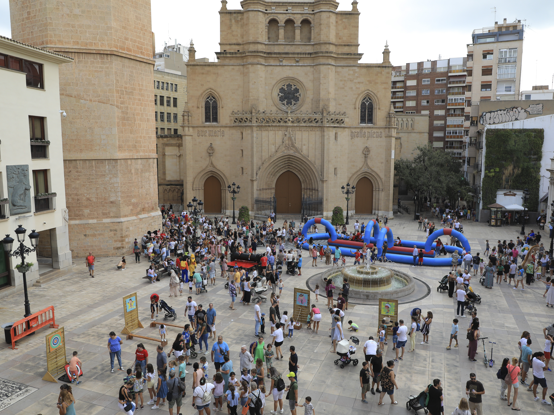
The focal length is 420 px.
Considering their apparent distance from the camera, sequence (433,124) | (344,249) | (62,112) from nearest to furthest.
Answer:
(62,112)
(344,249)
(433,124)

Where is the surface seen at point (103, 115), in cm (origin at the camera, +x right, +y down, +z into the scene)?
(-986, -527, 2428)

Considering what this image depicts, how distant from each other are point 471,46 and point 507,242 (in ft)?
122

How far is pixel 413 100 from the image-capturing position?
6633cm

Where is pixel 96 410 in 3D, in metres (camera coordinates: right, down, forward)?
(-4.38, 4.93, 10.37)

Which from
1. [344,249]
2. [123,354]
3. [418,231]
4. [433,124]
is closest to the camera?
[123,354]

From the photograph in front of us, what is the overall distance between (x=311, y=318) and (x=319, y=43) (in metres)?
29.3

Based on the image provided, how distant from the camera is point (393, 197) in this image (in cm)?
4221

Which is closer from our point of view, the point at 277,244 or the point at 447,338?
the point at 447,338

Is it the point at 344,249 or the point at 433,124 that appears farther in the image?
the point at 433,124

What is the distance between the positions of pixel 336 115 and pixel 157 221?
18675mm

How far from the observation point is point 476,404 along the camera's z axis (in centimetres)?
939

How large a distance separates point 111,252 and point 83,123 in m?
7.53

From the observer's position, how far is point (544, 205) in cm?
3542

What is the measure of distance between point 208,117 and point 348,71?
13.4 m

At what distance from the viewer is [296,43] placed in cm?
3850

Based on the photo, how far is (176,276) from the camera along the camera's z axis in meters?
18.4

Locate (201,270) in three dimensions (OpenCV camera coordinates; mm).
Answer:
(-3748, 3129, 21140)

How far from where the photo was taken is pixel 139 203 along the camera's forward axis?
26.5 meters

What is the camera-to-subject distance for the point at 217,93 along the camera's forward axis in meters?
38.2

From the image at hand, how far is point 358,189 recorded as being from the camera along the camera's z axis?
39.7 m

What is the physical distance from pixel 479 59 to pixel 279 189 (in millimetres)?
32264

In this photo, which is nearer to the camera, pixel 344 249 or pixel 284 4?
pixel 344 249
